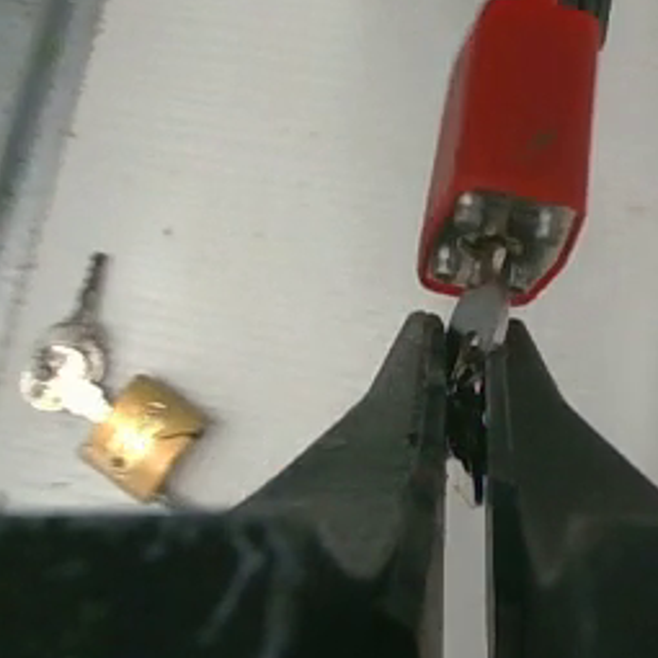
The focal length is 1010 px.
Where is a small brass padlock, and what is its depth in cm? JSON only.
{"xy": [150, 424], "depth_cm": 29.9}
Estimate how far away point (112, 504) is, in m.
0.30
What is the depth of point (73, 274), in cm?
31.9
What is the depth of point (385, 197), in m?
0.33
